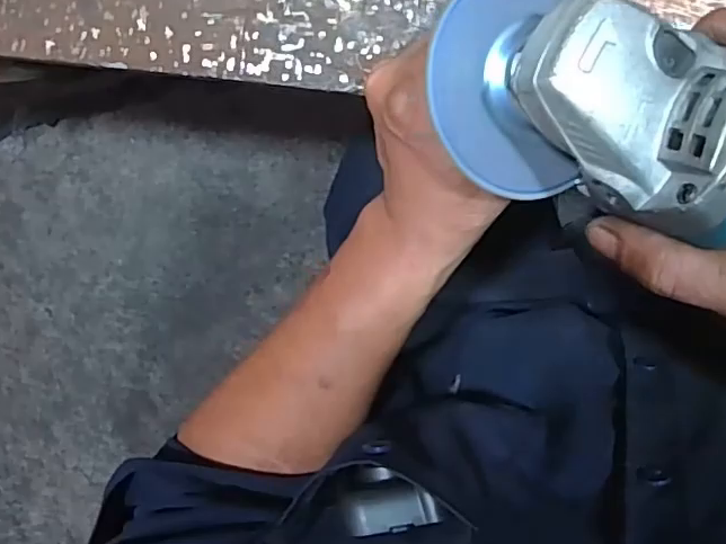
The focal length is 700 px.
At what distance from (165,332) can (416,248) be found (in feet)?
2.928

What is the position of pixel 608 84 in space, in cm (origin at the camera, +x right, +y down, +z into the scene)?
(7.8, -5.9, 20.5)

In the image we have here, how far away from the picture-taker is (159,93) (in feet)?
3.447

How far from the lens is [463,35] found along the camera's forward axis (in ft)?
0.811

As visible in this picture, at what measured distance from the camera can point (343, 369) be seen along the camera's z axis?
1.186 feet

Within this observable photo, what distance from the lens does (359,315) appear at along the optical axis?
13.77 inches

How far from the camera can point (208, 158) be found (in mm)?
1076

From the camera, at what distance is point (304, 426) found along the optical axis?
0.367 metres

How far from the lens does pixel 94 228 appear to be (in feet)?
3.685

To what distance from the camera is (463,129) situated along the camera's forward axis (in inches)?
10.07

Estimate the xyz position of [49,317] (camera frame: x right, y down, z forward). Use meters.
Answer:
(-0.578, 0.101, 1.183)

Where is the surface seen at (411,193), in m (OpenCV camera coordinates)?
(0.023, -0.037, 0.323)

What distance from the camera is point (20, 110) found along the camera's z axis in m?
1.069
